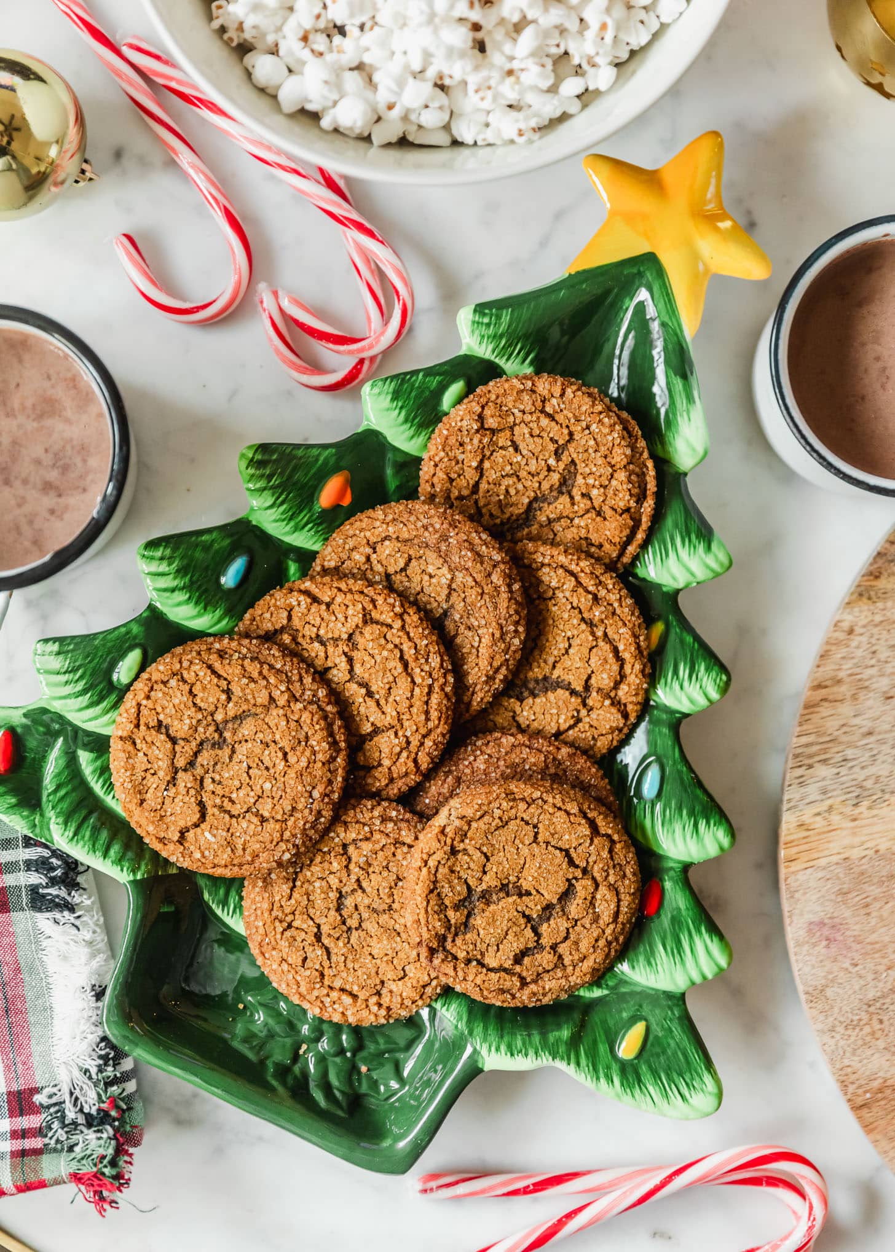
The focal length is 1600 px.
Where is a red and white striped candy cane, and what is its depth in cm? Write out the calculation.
Pixel: (335, 209)
Endpoints: (142, 39), (380, 354)
Size in pixels = sqrt((380 - 142)^2 + (354 - 39)^2) = 395 px
Physical size ≈ 13.4 cm
Distance from the camera = focal length * physical size / size in pixels = 1600 * 13.4 / 395 = 54.3 cm
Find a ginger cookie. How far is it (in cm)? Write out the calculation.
Pixel: (523, 892)
Endpoints: (415, 934), (633, 849)
Size in pixels = sqrt((633 - 415)^2 + (934 - 849)^2) = 234 px
Physical size ≈ 7.2 cm
Distance from the camera = focal length * physical size / size in pixels = 1600 * 7.2 / 234 = 49.2 cm
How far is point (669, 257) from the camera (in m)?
0.510
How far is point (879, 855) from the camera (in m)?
0.516
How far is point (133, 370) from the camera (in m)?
0.559
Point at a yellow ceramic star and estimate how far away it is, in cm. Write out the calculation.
Pixel: (672, 223)
Endpoints: (584, 158), (768, 276)
Size in pixels = sqrt((768 - 584)^2 + (276 - 158)^2) = 219 px
Physical size ≈ 6.9 cm
Distance from the camera = focal length * physical size / size in pixels = 1600 * 6.9 / 219 = 50.4 cm
